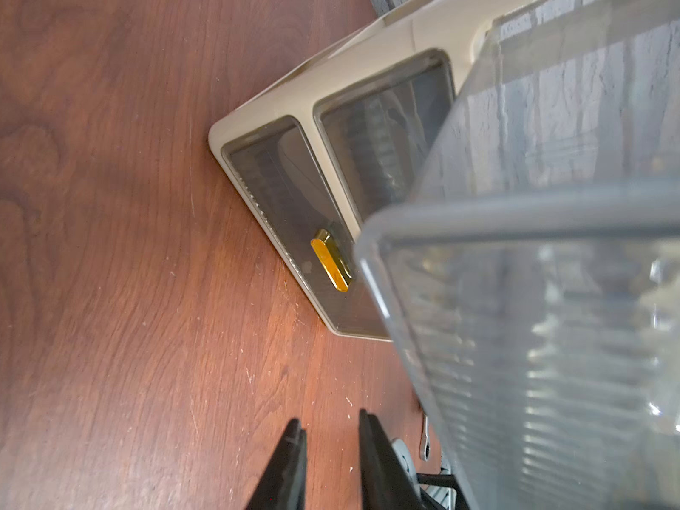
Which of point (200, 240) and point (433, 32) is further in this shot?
point (200, 240)

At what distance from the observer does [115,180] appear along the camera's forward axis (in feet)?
0.480

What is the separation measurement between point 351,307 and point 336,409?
4.89 inches

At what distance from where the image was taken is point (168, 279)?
6.52 inches

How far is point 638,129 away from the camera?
0.066m

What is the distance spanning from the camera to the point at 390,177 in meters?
0.150

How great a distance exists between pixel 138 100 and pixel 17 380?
136 mm

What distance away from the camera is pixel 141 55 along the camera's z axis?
0.526 feet

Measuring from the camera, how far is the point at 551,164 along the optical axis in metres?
0.069

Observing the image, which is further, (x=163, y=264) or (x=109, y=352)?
(x=163, y=264)

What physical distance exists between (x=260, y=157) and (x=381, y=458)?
0.513 feet

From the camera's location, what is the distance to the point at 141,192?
0.512 feet

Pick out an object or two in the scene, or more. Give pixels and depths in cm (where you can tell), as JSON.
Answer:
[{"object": "gold handle", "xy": [330, 265], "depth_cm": 20.5}, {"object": "clear drawer", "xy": [552, 309]}]

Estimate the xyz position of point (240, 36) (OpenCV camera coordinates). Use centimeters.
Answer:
(-7.6, -15.5, 22.0)

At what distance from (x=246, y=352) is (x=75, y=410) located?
9.7 cm

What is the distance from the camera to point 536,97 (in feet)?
0.234

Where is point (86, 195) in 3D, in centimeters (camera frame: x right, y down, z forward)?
(-12.2, -2.7, 13.6)

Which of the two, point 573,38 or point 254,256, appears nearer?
point 573,38
